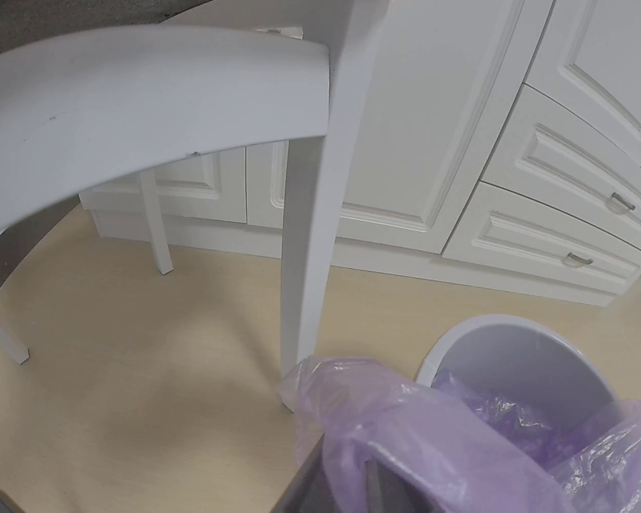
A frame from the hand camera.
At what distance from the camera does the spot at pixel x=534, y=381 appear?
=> 195 mm.
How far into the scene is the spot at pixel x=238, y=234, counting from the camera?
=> 539 mm.
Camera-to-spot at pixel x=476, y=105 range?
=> 340 mm.
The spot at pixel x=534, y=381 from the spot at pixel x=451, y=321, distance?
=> 310 mm.
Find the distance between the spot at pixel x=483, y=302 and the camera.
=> 556 mm.
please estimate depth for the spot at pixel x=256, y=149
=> 420 mm.
